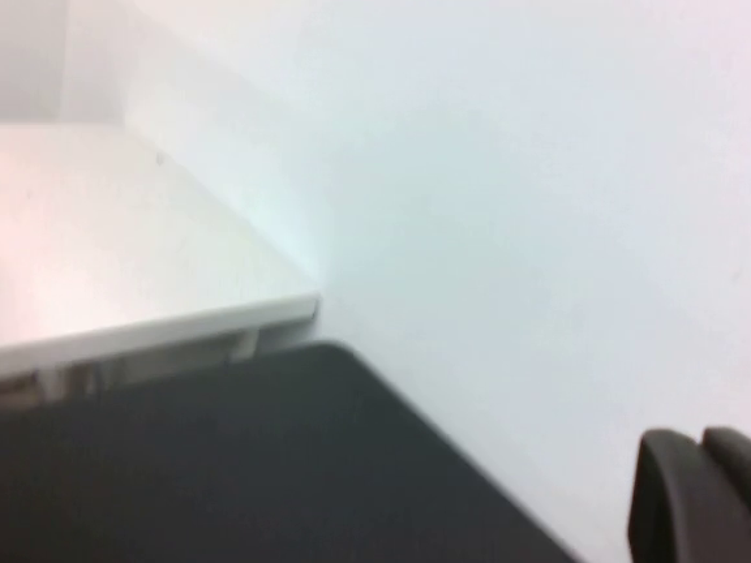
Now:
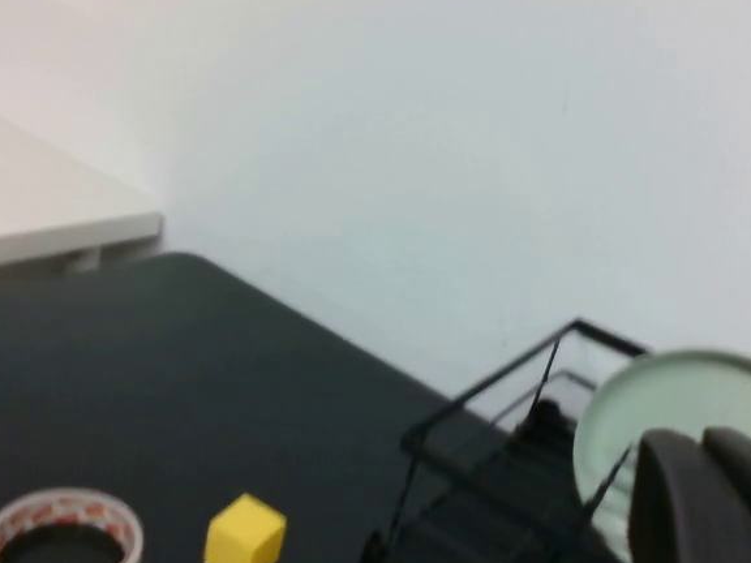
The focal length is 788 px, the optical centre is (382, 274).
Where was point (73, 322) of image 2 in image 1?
[225, 423]
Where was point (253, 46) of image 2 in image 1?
[422, 156]
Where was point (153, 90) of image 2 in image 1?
[325, 180]
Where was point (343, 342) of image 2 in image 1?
[476, 469]
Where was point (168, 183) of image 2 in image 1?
[330, 267]
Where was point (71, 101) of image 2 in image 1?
[252, 176]
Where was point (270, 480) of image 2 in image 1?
out of view
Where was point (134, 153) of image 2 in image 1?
[302, 233]
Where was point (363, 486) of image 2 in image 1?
out of view
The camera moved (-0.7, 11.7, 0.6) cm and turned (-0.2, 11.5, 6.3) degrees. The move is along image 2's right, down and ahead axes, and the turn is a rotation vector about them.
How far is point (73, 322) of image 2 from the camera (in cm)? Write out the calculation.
Match in image 1: (225, 423)
Lens distortion: small
Corrected for the turn = (225, 423) rotated by (0.2, -11.5, -6.3) degrees = (71, 456)
Parallax in y = 456 - 322 = 134 px
Pixels from centre = 456 - 274 = 182 px
Depth = (focal length * move down - pixels from centre * move ahead) / parallax = (788 * 11.7 - 182 * 0.6) / 134 = (9219.6 - 109.2) / 134 = 9110.4 / 134 = 68.0 cm
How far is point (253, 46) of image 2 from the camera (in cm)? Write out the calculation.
Match in image 1: (422, 156)
Lens distortion: small
Corrected for the turn = (422, 156) rotated by (0.2, -11.5, -6.3) degrees = (250, 157)
Parallax in y = 157 - 46 = 111 px
Pixels from centre = 157 - 274 = -117 px
Depth = (focal length * move down - pixels from centre * move ahead) / parallax = (788 * 11.7 - (-117) * 0.6) / 111 = (9219.6 - (-70.2)) / 111 = 9289.8 / 111 = 83.7 cm
